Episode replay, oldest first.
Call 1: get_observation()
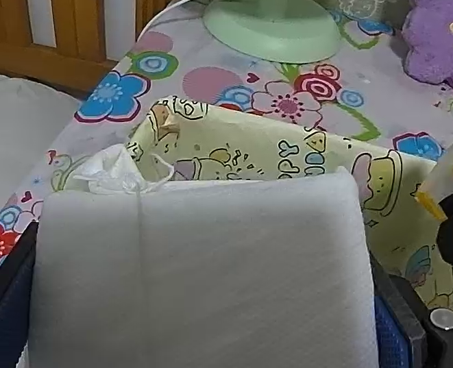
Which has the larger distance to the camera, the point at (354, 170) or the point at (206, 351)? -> point at (354, 170)
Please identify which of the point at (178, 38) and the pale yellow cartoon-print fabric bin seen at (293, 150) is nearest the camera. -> pale yellow cartoon-print fabric bin seen at (293, 150)
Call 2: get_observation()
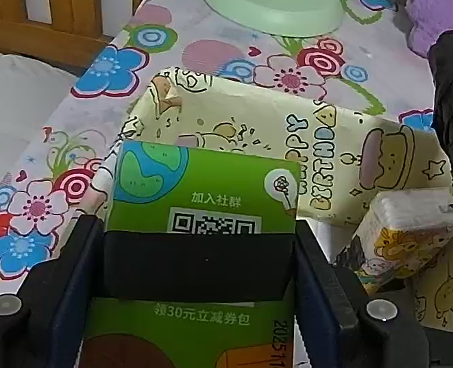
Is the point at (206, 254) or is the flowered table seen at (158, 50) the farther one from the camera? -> flowered table seen at (158, 50)
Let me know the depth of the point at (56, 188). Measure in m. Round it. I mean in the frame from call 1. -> 0.29
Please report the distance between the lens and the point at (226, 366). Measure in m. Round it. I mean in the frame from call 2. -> 0.10
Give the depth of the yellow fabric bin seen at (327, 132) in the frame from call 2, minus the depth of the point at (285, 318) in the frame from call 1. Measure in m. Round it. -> 0.13
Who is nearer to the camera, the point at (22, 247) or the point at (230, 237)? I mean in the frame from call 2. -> point at (230, 237)
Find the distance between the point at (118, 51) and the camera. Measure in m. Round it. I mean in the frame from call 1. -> 0.69
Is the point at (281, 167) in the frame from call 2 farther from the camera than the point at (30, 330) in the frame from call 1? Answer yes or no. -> Yes.
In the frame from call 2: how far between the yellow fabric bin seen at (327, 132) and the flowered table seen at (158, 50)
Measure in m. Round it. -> 0.23
